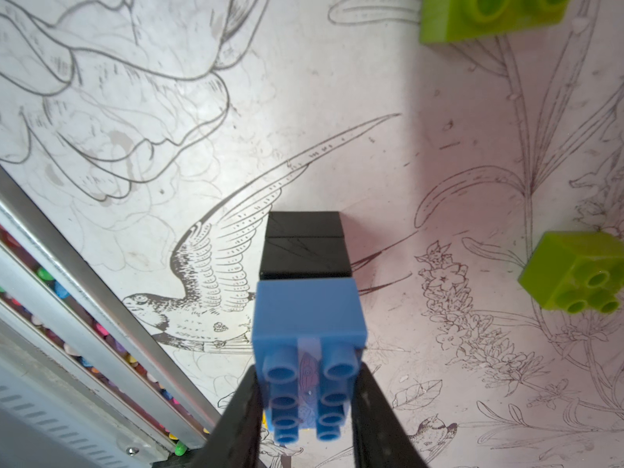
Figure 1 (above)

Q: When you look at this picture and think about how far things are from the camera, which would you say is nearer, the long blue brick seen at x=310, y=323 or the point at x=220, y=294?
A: The long blue brick seen at x=310, y=323
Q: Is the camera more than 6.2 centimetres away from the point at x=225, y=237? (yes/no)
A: Yes
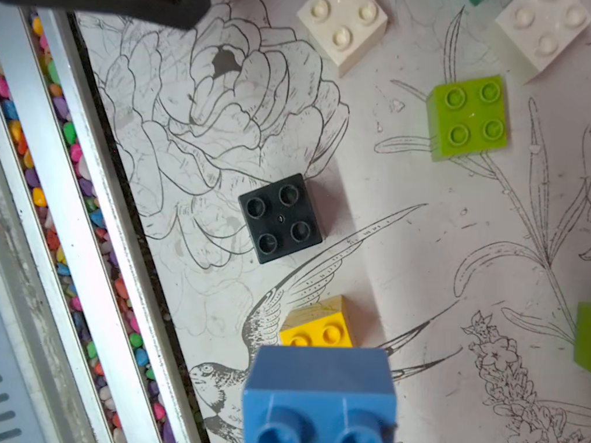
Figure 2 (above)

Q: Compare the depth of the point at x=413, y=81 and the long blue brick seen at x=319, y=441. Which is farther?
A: The point at x=413, y=81
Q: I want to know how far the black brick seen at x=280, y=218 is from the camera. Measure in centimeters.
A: Approx. 18.2 centimetres
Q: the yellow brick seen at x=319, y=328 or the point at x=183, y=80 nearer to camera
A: The yellow brick seen at x=319, y=328
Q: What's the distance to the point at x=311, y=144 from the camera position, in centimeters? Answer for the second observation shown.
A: Approx. 21.9 centimetres
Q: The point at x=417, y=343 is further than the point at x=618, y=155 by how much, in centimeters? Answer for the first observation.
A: Approx. 6.2 centimetres
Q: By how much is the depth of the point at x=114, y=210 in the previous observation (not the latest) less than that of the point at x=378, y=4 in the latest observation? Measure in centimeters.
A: 7.9 centimetres
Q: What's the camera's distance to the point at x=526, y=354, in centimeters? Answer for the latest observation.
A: Approx. 20.5 centimetres
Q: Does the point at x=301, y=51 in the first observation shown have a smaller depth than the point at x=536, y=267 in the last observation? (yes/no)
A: Yes
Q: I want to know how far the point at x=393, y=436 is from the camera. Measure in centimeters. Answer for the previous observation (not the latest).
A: Approx. 6.4 centimetres
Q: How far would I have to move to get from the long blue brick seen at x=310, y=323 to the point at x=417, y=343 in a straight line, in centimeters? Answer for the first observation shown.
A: Approx. 12.8 centimetres
